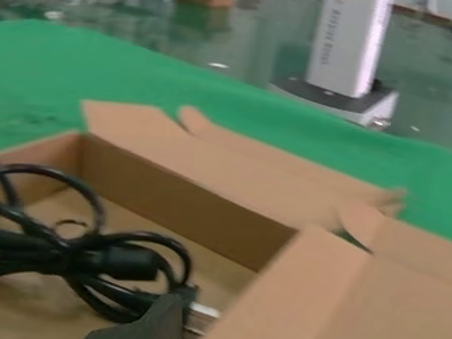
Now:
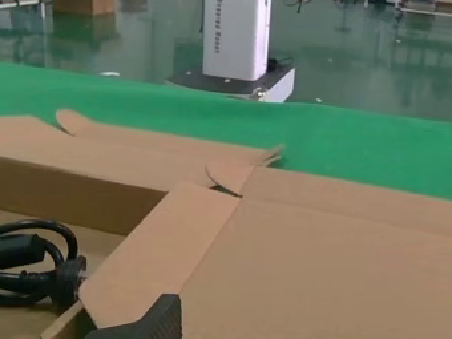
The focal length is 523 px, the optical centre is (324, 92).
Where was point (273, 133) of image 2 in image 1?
[391, 171]
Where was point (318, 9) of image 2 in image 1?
[425, 35]
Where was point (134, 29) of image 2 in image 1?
[245, 26]
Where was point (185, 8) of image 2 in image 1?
[295, 13]
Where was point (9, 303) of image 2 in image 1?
[116, 318]
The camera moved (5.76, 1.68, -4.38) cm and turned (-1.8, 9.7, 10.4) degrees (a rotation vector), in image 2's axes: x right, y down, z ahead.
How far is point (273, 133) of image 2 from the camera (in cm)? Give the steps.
Match in image 1: (391, 171)
Lens distortion: small
Corrected for the turn = (391, 171) rotated by (1.8, -9.7, -10.4) degrees = (314, 148)
Parallax in x = 314 - 273 = 41 px
Pixels from centre = 314 - 324 = -10 px
Depth = (focal length · move right - pixels from centre · move ahead) / parallax = (523 · 5.76 - (-10) · (-4.38)) / 41 = (3012.48 - 43.8) / 41 = 2968.68 / 41 = 72.4 cm
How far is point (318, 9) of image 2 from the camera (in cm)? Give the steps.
Match in image 1: (425, 35)
Lens distortion: small
Corrected for the turn = (425, 35) rotated by (1.8, -9.7, -10.4) degrees = (323, 10)
Parallax in x = 323 - 318 = 5 px, too small to triangulate
Estimated depth ≈ 606.2 cm
